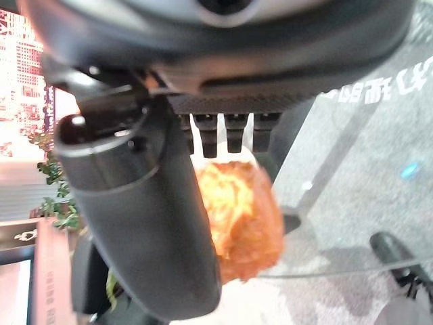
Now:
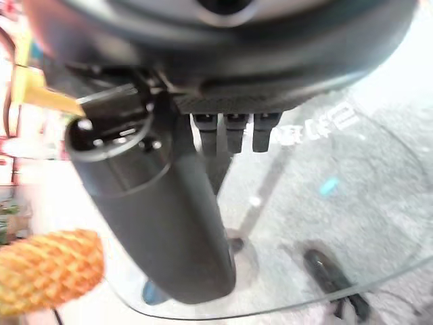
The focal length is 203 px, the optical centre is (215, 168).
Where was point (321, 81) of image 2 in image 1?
on the gripper
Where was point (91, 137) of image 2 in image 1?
on the gripper
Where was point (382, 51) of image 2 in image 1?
on the gripper
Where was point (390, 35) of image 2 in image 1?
on the gripper
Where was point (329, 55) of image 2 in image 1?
on the gripper
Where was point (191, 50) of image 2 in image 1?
on the gripper
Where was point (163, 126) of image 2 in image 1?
on the gripper
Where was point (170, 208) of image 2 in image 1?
on the gripper
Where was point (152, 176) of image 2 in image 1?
on the gripper
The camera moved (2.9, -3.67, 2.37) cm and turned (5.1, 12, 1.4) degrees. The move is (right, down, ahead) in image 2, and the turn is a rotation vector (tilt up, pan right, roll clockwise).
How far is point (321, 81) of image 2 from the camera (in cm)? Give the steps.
Same point in image 1: it moves with the camera, so can't triangulate
Depth by eye ≈ 5.4 cm
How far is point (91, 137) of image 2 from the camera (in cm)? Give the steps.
Same point in image 1: it moves with the camera, so can't triangulate
Depth by eye ≈ 6.0 cm
